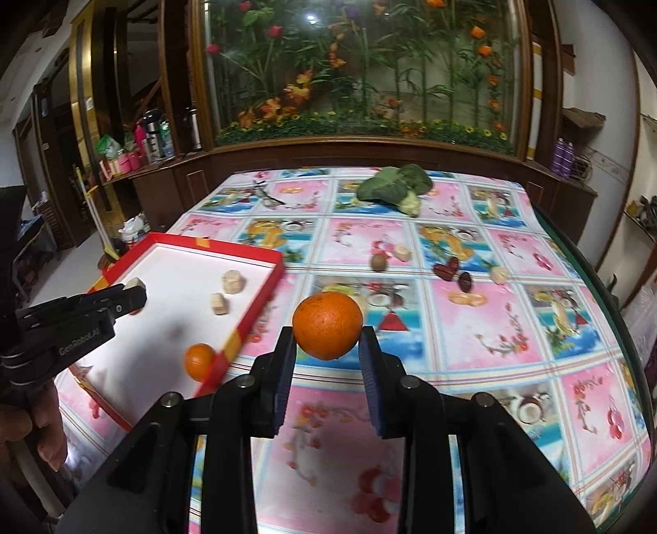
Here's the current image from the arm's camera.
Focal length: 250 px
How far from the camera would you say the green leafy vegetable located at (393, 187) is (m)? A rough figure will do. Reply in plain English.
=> In this image, the depth of the green leafy vegetable located at (393, 187) is roughly 0.40 m.
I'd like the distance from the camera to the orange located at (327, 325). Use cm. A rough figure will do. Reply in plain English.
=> In camera coordinates, the orange located at (327, 325) has a depth of 11 cm.
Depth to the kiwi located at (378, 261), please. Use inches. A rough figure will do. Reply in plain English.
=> The kiwi located at (378, 261) is at a depth of 12 in.
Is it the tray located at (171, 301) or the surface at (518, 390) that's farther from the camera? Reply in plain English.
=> Of the tray located at (171, 301) and the surface at (518, 390), the more distant from the viewpoint is the tray located at (171, 301).
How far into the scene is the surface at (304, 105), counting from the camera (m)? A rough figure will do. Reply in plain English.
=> Seen from the camera, the surface at (304, 105) lies at a depth of 1.06 m.
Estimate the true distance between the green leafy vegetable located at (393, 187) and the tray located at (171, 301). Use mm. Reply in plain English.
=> The vector from the green leafy vegetable located at (393, 187) to the tray located at (171, 301) has a length of 378 mm.
